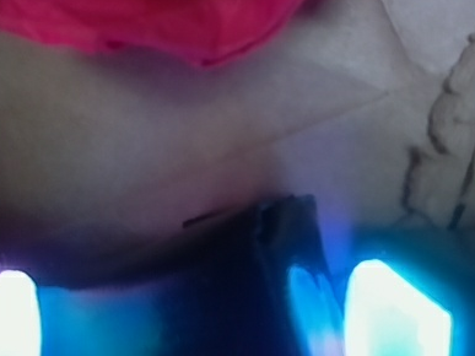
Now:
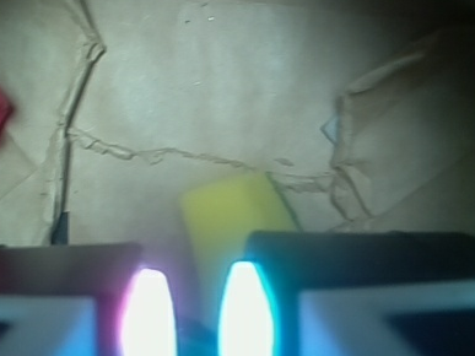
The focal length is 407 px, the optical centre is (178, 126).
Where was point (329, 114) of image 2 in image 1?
out of view
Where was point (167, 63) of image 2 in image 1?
out of view
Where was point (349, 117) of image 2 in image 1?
out of view
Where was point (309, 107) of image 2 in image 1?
out of view
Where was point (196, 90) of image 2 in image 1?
out of view
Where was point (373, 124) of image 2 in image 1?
out of view
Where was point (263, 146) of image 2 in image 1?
out of view
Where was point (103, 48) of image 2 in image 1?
out of view
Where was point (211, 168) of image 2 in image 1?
out of view
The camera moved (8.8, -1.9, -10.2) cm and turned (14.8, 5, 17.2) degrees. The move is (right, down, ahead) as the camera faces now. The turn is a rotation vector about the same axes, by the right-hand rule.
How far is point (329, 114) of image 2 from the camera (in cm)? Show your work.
In image 1: out of view, so can't triangulate
Depth by eye: about 15.0 cm
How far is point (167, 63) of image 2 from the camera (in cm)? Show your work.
In image 1: out of view, so can't triangulate
Depth by eye: about 16.0 cm
